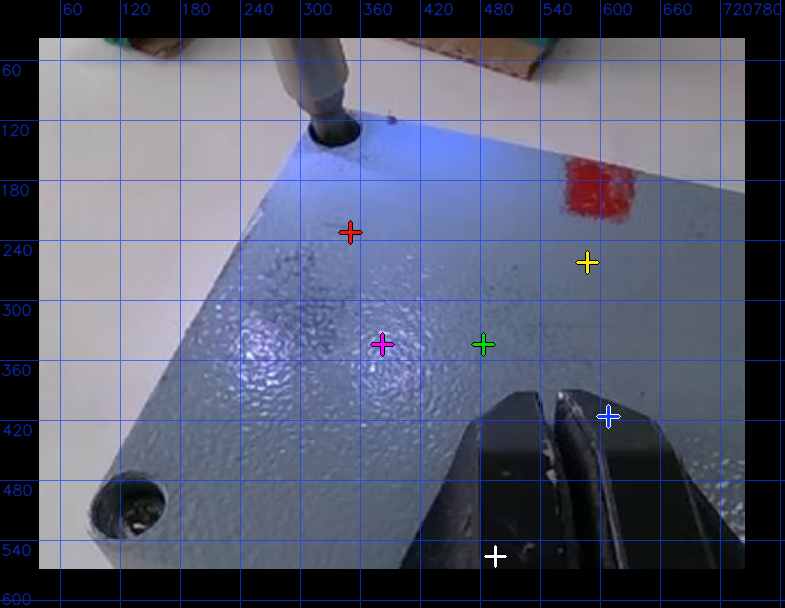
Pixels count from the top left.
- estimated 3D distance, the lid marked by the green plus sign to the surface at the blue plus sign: 32 millimetres
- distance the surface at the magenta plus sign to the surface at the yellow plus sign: 30 millimetres
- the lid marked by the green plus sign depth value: 116 millimetres
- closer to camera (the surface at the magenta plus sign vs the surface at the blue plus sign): the surface at the blue plus sign
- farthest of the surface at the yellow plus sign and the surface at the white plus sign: the surface at the yellow plus sign
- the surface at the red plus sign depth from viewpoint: 127 millimetres
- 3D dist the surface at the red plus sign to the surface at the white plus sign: 68 millimetres
